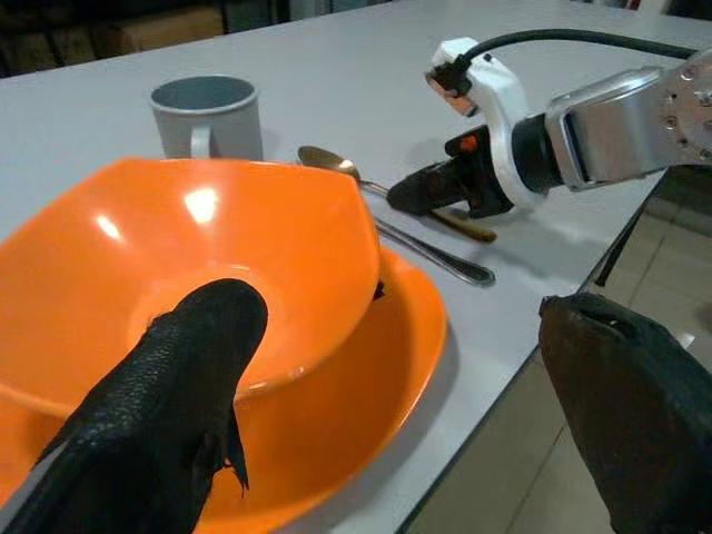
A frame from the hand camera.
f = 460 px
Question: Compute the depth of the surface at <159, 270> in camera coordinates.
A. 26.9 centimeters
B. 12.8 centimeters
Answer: A. 26.9 centimeters

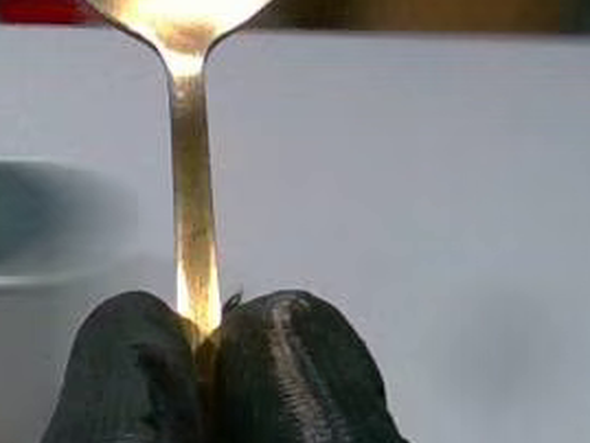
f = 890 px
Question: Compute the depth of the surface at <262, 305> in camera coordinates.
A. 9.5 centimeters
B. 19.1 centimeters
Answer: A. 9.5 centimeters

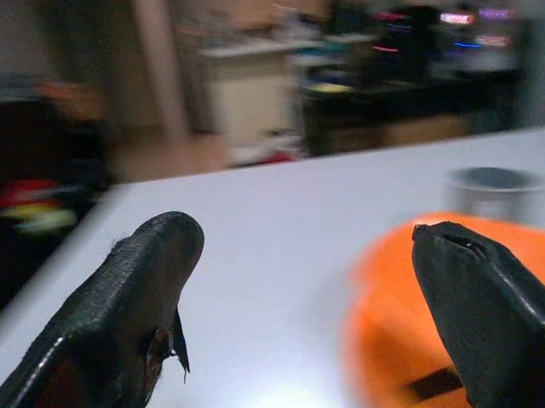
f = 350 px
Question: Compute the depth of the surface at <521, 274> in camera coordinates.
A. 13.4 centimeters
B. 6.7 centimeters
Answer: B. 6.7 centimeters

